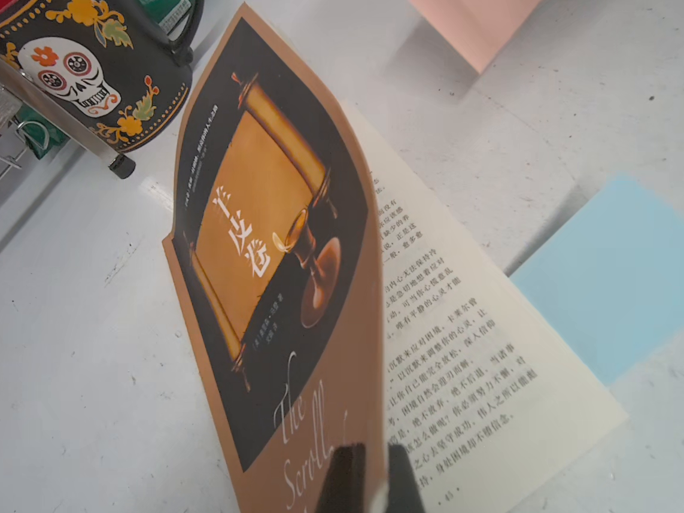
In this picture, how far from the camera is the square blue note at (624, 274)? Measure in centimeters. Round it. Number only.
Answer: 16
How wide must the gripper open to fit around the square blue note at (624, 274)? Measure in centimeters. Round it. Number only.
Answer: 7
